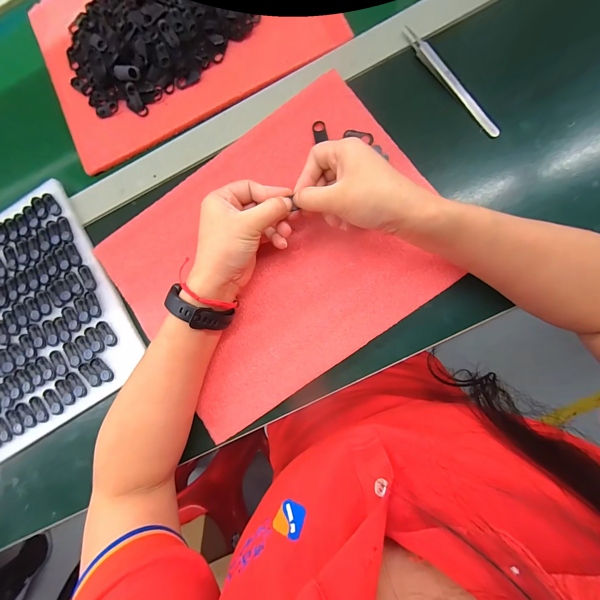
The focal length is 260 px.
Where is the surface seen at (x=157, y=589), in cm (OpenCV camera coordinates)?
(-9.0, 18.3, 16.8)

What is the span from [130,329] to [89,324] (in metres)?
0.046

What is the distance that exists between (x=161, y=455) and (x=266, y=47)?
0.438 meters

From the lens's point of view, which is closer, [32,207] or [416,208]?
[416,208]

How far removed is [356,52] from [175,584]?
0.491 metres

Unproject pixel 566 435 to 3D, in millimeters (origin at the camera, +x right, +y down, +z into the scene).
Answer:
(180, 92, 179)

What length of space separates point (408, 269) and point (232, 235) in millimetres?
175

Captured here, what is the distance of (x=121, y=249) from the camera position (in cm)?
30.0

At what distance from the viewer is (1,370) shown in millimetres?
299

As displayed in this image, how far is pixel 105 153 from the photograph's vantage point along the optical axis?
12.44 inches

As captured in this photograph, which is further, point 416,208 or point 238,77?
point 238,77

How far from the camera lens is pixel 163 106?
1.021ft

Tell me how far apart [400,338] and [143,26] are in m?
0.456

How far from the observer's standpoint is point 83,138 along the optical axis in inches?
12.39

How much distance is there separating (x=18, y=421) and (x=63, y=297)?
0.145 metres

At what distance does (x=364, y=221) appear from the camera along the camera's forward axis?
0.694 feet

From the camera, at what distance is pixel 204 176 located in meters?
0.292

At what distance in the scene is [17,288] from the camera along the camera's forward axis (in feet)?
0.999

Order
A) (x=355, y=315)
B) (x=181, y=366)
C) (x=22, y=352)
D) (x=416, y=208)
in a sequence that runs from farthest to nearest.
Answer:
(x=22, y=352) > (x=355, y=315) > (x=181, y=366) > (x=416, y=208)

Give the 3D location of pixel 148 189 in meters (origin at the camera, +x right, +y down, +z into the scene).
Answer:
(-0.178, -0.130, 0.309)

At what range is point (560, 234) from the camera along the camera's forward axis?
19.9cm

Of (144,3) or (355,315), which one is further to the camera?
(144,3)

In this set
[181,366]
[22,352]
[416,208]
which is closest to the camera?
[416,208]
